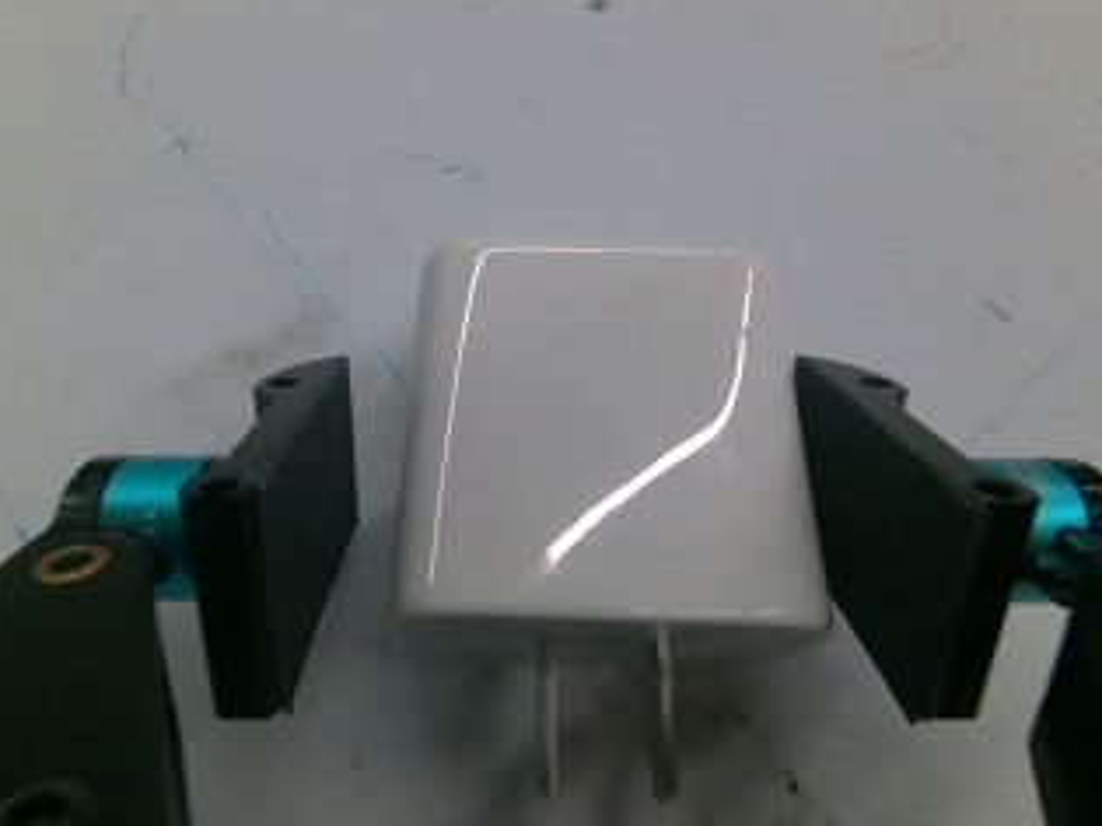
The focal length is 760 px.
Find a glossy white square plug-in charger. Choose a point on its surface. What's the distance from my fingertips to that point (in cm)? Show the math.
Where the fingertips would meet: at (569, 456), depth ≈ 11.4 cm
Glossy white square plug-in charger: at (610, 533), depth ≈ 7.4 cm
Ahead = object depth − fingertip depth = 7.4 − 11.4 = -4.0 cm
Right of the fingertips ≈ 0.1 cm
Down from the fingertips ≈ 0.5 cm
Total distance = √(ahead² + right² + down²) = √((-4.0)² + 0.1² + 0.5²) = 4.0 cm
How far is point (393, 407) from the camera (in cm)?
11.8
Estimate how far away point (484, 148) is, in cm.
14.3
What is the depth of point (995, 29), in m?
0.163
